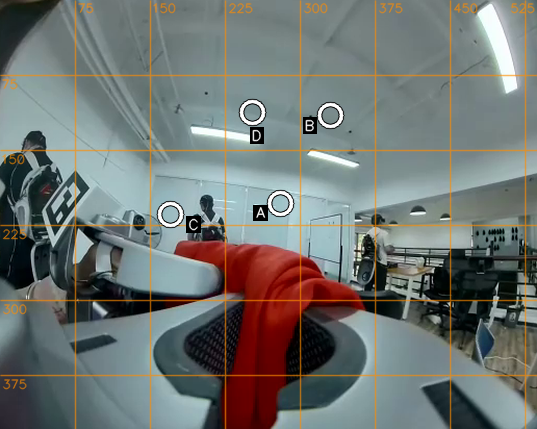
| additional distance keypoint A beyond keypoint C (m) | 0.82 |
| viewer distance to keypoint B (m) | 2.97 |
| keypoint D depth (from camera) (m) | 3.08 |
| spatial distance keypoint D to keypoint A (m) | 2.28 |
